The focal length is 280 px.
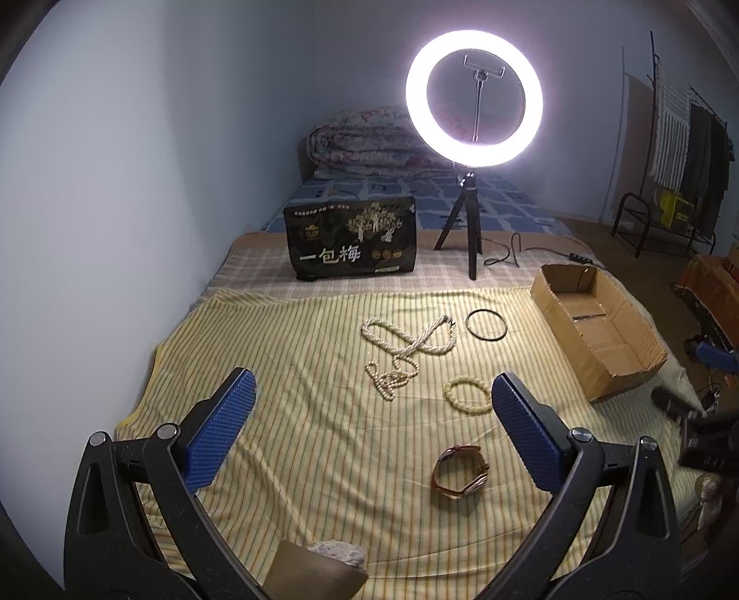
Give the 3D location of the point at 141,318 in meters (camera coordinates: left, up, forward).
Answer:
(0.357, -0.042, 0.337)

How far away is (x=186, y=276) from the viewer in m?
0.47

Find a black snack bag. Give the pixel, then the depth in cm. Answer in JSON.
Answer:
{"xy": [354, 238], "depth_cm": 51.2}

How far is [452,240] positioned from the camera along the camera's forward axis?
2.183ft

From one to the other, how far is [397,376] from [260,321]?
0.781 feet

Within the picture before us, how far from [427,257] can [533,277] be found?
9.44 inches

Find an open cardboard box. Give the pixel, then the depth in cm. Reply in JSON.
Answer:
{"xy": [596, 323], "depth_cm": 39.7}

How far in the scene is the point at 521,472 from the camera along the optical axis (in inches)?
9.23

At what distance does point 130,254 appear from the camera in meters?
0.31

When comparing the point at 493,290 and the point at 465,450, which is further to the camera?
the point at 493,290

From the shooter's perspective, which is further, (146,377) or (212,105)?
(212,105)

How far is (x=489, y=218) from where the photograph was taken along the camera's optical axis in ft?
2.72

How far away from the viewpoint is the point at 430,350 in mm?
388

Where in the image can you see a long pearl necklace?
(407, 346)

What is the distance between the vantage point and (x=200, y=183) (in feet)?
1.58

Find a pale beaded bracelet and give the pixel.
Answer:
(468, 395)

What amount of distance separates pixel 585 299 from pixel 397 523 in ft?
1.69

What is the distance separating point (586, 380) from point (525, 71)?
0.51 metres

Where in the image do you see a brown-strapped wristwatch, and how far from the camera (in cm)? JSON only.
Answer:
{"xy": [460, 471], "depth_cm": 25.0}

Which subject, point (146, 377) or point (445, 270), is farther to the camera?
point (445, 270)

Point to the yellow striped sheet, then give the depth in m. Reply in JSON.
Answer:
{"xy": [287, 369], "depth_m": 0.365}

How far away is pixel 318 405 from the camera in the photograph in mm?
326

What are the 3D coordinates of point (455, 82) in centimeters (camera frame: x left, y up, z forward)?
(-14.3, 34.9, 36.7)
